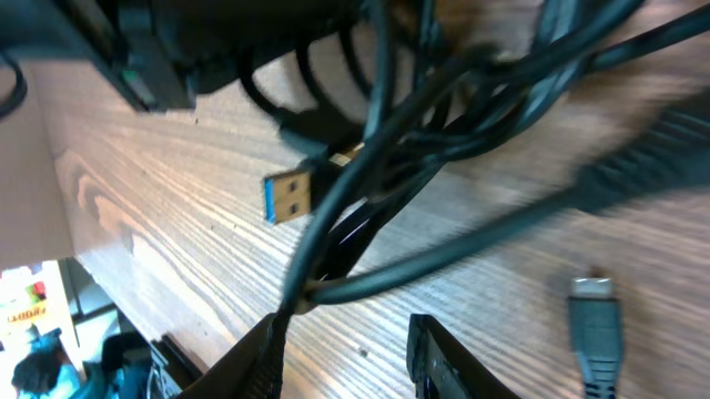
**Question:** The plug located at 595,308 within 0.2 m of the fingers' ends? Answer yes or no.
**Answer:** yes

